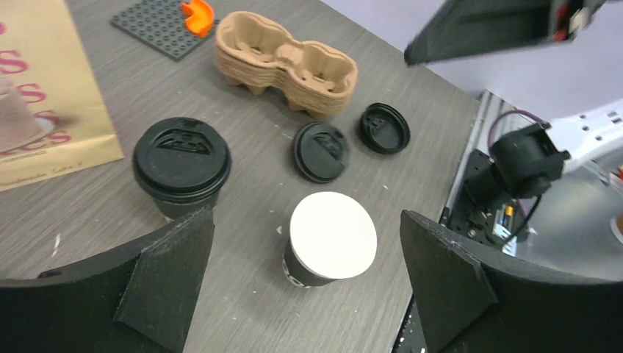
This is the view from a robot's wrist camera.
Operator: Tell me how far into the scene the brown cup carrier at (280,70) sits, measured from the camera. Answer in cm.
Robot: 45.8 cm
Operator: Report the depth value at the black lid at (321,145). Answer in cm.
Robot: 45.8 cm
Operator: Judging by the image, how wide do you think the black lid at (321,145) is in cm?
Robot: 8.4 cm
